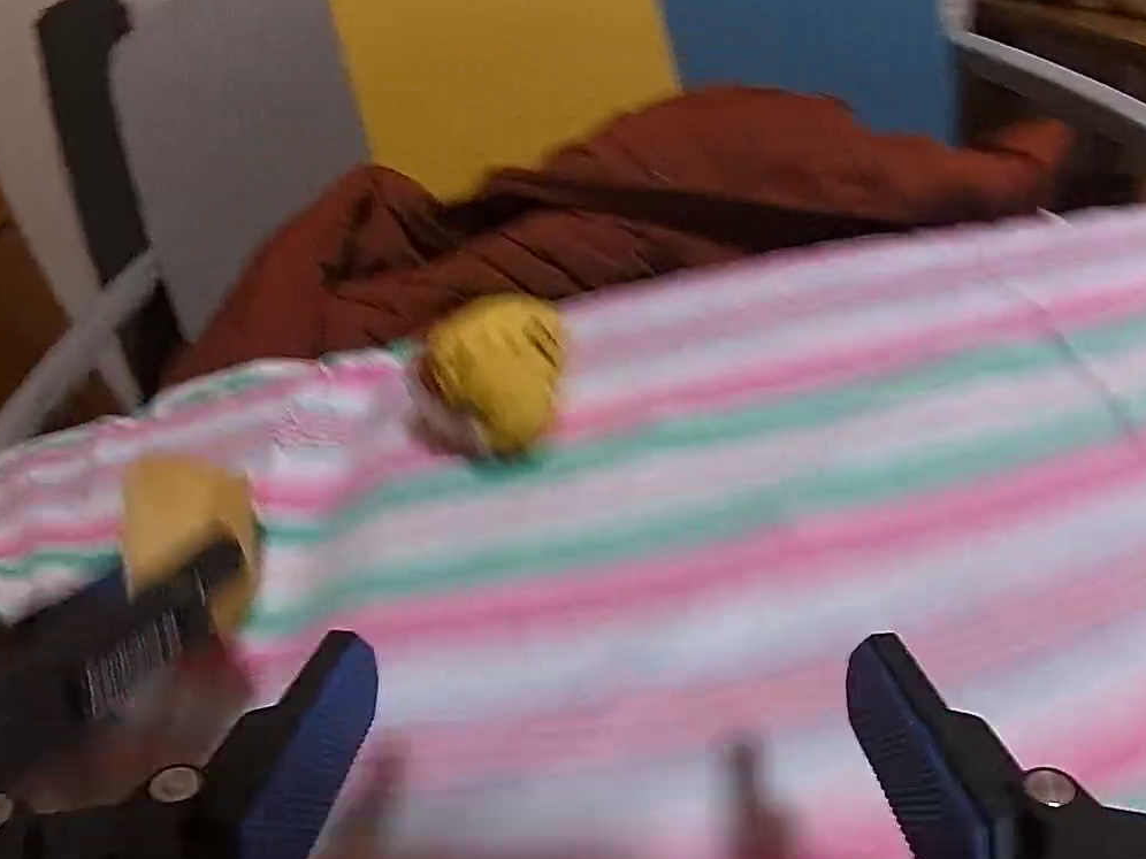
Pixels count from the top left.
To bring the yellow sponge to the middle of the view, should the image content be dragged left or right? Answer in JSON. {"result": "right"}
To tow the yellow sponge farther from the yellow sock ball, which way should the robot drag it, left or right? Answer in JSON. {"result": "left"}
Would pulling the table cloth located at [960, 469] to the left bring it closer to the centre of the photo? Answer in JSON. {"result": "yes"}
